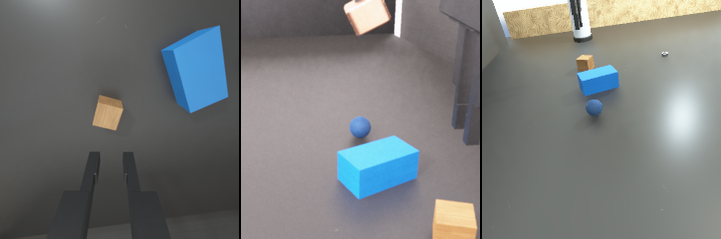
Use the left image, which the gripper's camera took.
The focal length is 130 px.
the spot at pixel (28, 229) vs the block at (108, 113) farther	the spot at pixel (28, 229)
depth at the spot at pixel (105, 109)	21.6 centimetres
the spot at pixel (202, 54) depth from viewpoint	18.6 centimetres
more remote of the spot at pixel (178, 76) and the spot at pixel (45, 219)	the spot at pixel (45, 219)
the spot at pixel (48, 180) distance to camera	33.8 centimetres
the spot at pixel (10, 93) distance from lens	23.3 centimetres
